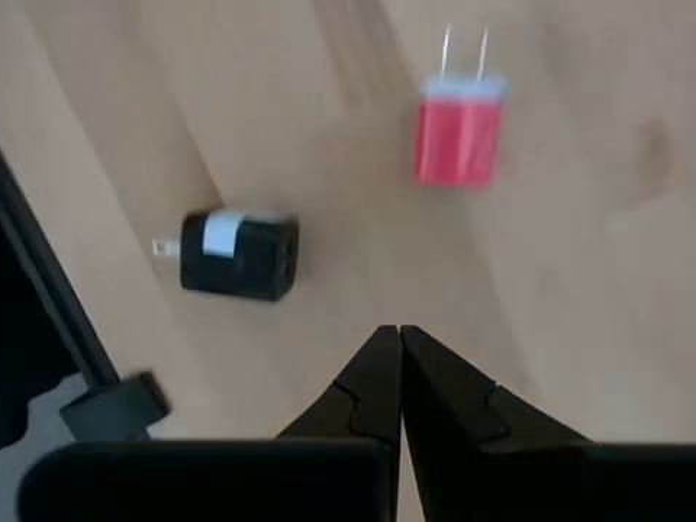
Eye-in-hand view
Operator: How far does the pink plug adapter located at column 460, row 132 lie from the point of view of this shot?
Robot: 0.16 m
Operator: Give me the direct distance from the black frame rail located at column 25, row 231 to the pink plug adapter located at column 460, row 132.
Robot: 0.21 m
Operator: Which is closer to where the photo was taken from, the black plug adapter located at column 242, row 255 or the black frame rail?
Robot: The black plug adapter
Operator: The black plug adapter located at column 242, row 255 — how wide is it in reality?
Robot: 0.03 m
